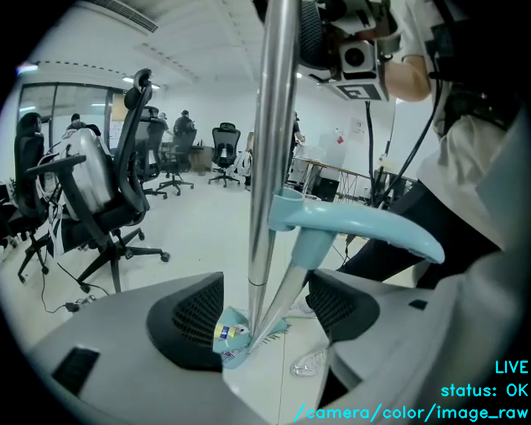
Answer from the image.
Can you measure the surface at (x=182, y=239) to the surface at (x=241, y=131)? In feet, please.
Approximately 10.4 ft.

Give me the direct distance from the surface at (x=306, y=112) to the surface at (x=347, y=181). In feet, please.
About 7.0 ft.

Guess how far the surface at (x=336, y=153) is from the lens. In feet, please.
The camera is 9.3 ft from the surface at (x=336, y=153).

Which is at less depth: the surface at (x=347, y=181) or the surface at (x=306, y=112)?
Should be the surface at (x=306, y=112).

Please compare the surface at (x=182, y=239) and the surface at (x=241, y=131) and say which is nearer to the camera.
The surface at (x=182, y=239) is nearer.

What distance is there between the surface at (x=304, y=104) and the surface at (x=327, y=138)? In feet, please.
It comes to 3.4 ft.

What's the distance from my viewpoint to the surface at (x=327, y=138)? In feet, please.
That's 8.9 ft.

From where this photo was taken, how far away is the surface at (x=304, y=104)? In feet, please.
Somewhere near 8.3 ft.

